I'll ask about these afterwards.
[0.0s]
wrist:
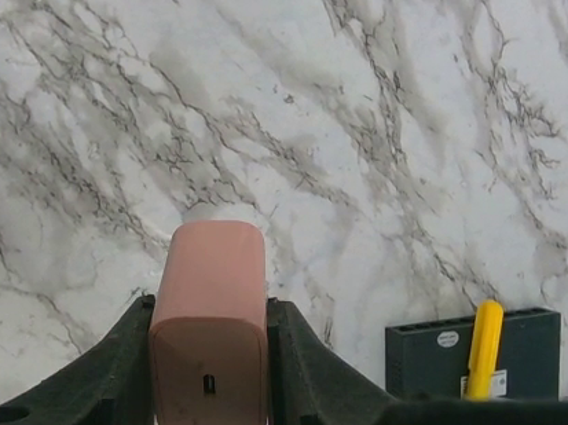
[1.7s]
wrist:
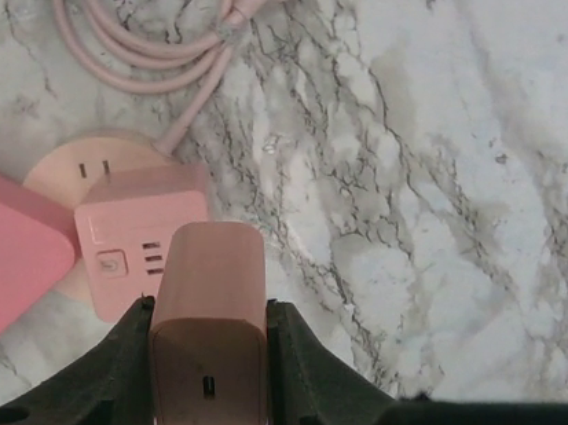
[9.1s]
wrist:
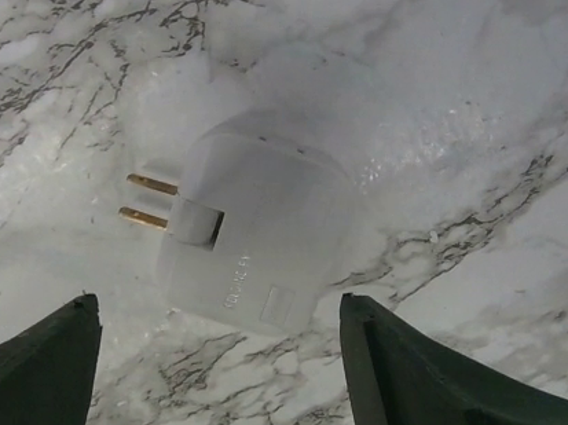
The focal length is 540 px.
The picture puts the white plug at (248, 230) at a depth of 17.8cm.
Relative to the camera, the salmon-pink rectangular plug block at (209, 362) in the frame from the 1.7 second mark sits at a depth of 11.8cm.
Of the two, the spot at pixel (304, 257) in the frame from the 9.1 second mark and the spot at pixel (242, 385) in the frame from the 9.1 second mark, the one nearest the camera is the spot at pixel (304, 257) in the frame from the 9.1 second mark.
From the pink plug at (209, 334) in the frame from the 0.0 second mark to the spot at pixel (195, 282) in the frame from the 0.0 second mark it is 1.6cm.
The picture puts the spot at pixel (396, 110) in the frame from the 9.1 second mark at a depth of 17.8cm.
